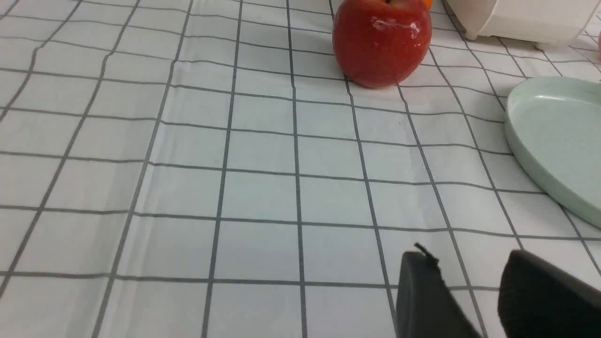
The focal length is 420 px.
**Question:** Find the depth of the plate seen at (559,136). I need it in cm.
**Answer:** Its depth is about 36.1 centimeters.

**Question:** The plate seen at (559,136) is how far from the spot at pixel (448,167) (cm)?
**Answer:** They're about 12.2 centimeters apart.

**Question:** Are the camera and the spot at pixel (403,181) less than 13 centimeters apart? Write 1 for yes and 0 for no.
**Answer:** 0

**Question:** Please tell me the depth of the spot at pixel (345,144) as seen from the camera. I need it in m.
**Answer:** The depth is 0.312 meters.

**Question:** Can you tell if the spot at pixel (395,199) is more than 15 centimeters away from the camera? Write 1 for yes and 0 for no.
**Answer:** 1

